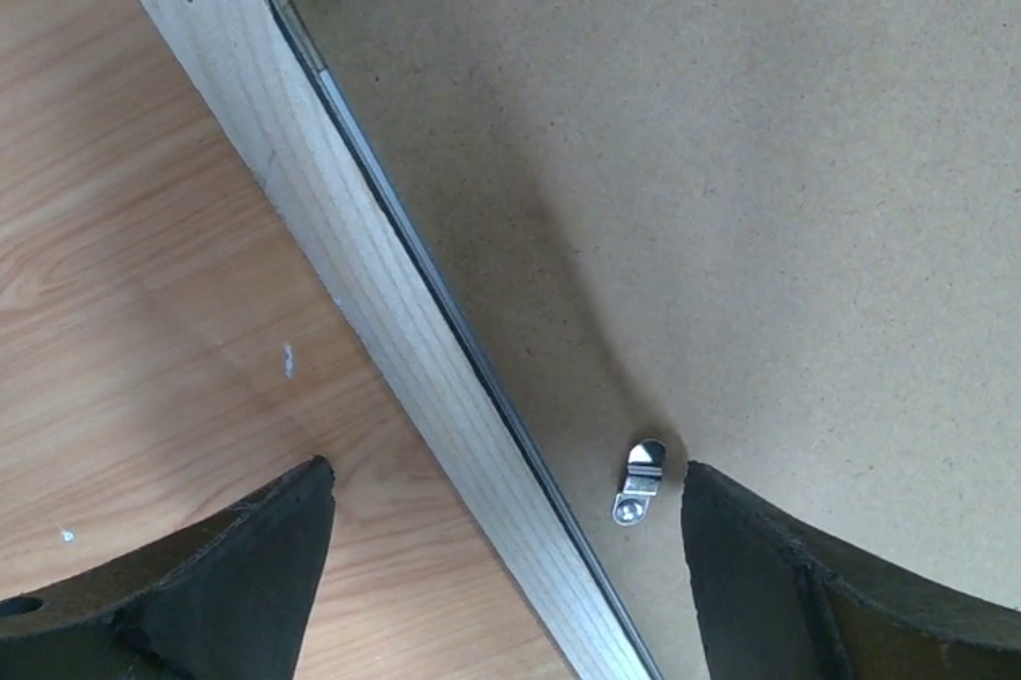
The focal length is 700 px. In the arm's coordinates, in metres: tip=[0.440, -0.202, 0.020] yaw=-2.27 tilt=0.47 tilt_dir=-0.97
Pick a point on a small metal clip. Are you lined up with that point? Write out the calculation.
Small metal clip: pixel (647, 454)
Going straight down, the gripper lands at: (499, 460)
Gap right in the image ~ 0.035 m
Gap up in the image ~ -0.001 m
Image right, in the arm's axes = (cos(yaw), sin(yaw)) = (cos(-2.27), sin(-2.27)) = (-0.644, -0.765)
Image up, in the arm's axes = (-sin(yaw), cos(yaw)) = (0.765, -0.644)
Move = gap right * image right + gap up * image up = 0.035 * (-0.644, -0.765) + (-0.001) * (0.765, -0.644) = (-0.023, -0.026) m
Target = tip + move = (0.440, -0.202) + (-0.023, -0.026) = (0.417, -0.228) m
Length of the move = sqrt((-0.023)**2 + (-0.026)**2) = 0.035 m
Lined up (within 0.02 m)? 0.035 >= 0.02, so no
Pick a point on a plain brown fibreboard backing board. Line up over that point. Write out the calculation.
Plain brown fibreboard backing board: pixel (799, 219)
Going straight down, the gripper lands at: (499, 460)
Gap right in the image ~ 0.060 m
Gap up in the image ~ 0.053 m
Image right, in the arm's axes = (cos(yaw), sin(yaw)) = (cos(-2.27), sin(-2.27)) = (-0.644, -0.765)
Image up, in the arm's axes = (-sin(yaw), cos(yaw)) = (0.765, -0.644)
Move = gap right * image right + gap up * image up = 0.060 * (-0.644, -0.765) + 0.053 * (0.765, -0.644) = (0.002, -0.080) m
Target = tip + move = (0.440, -0.202) + (0.002, -0.080) = (0.442, -0.282) m
Length of the move = sqrt(0.002**2 + (-0.080)**2) = 0.080 m
Lined up before the move (within 0.02 m)? 0.080 >= 0.02, so no
